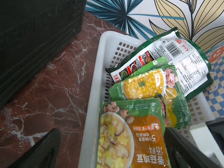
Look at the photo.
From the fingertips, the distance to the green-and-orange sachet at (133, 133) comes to 4.9 inches.
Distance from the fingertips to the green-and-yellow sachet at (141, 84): 6.4 inches.
